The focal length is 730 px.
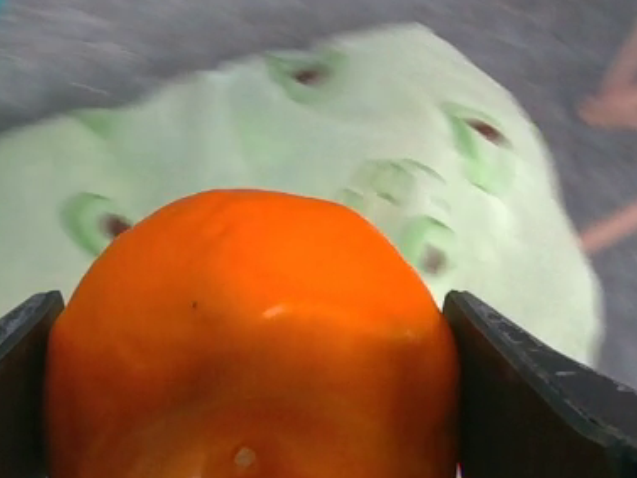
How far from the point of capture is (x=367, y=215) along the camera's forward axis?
0.298 meters

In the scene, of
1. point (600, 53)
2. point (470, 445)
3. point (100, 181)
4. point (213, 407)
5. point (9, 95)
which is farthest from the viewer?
point (600, 53)

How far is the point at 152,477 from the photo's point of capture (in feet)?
0.352

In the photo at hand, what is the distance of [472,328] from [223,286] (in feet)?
0.150

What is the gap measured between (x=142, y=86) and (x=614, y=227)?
340mm

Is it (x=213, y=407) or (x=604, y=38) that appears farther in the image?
(x=604, y=38)

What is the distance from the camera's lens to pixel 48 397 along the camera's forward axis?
0.120 m

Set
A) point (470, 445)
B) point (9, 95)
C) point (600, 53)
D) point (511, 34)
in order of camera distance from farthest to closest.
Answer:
1. point (600, 53)
2. point (511, 34)
3. point (9, 95)
4. point (470, 445)

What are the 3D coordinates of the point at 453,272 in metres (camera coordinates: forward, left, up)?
(0.312, -0.056, -0.014)

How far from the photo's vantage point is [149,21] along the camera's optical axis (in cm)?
40.9

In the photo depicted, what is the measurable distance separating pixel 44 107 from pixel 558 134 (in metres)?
0.434

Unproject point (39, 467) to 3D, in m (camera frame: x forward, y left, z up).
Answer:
(0.121, 0.047, -0.038)

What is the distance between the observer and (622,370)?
63.8cm

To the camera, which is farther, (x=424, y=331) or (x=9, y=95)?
(x=9, y=95)

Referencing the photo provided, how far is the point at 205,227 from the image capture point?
0.117 metres

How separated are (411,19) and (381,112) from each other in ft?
0.765

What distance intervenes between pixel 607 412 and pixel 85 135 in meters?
0.284

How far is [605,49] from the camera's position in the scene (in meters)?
0.696

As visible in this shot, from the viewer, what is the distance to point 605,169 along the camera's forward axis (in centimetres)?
66.7

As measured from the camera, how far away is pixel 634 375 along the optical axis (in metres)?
0.646

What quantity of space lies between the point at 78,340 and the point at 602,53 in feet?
2.228

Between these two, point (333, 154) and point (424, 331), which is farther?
point (333, 154)

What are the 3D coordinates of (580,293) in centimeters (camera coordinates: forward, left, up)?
(40.4, -14.0, -2.9)
